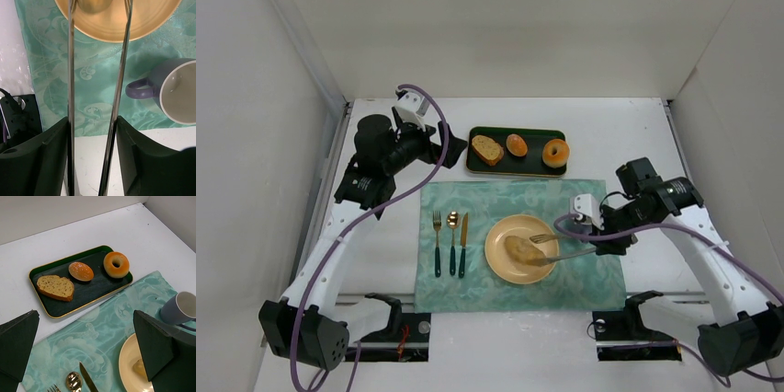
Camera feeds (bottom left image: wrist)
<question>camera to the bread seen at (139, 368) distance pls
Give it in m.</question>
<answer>Approximately 0.416 m.</answer>
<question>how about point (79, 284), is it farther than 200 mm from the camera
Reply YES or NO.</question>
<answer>YES.</answer>
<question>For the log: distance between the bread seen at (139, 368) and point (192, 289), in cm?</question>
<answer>Approximately 38.1 cm.</answer>
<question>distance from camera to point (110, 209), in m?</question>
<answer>Approximately 0.724 m.</answer>
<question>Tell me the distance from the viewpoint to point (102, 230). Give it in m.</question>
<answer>Approximately 0.665 m.</answer>
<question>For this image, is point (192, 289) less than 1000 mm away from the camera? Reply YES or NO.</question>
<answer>YES.</answer>
